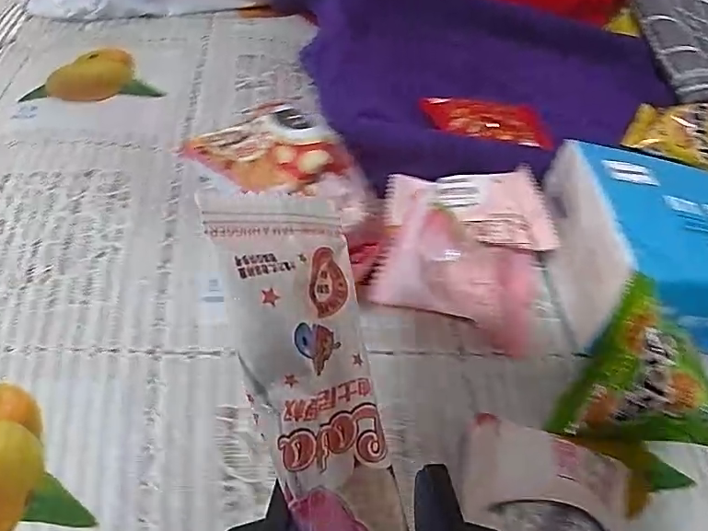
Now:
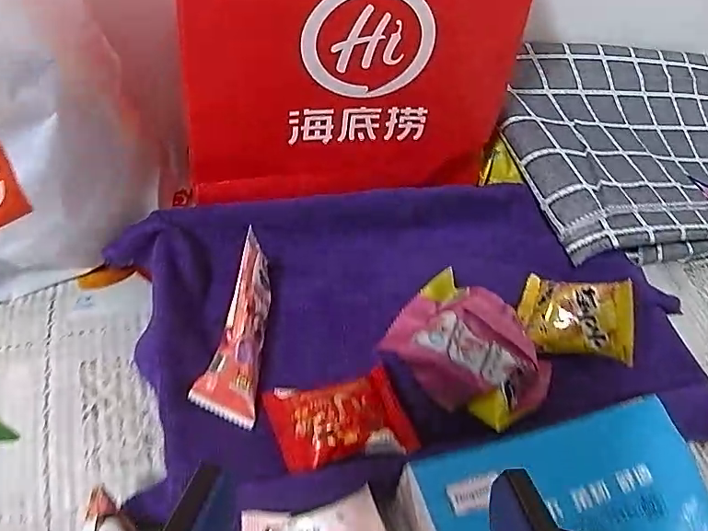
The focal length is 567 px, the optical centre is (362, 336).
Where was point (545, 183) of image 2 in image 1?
[664, 39]
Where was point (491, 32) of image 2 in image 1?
out of view
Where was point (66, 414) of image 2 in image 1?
[218, 86]
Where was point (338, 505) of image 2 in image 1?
[494, 175]
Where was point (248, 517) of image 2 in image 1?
[398, 180]
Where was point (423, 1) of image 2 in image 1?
out of view
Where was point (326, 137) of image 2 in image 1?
out of view
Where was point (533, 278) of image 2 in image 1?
[645, 106]
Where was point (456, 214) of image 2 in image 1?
[585, 46]
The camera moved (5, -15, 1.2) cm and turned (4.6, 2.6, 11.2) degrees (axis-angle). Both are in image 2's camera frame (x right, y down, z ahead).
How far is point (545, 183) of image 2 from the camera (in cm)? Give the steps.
In image 1: (664, 39)
Lens distortion: too large to triangulate
Depth: about 40.8 cm
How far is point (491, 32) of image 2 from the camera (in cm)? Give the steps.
In image 1: out of view, so can't triangulate
Depth: about 32.9 cm
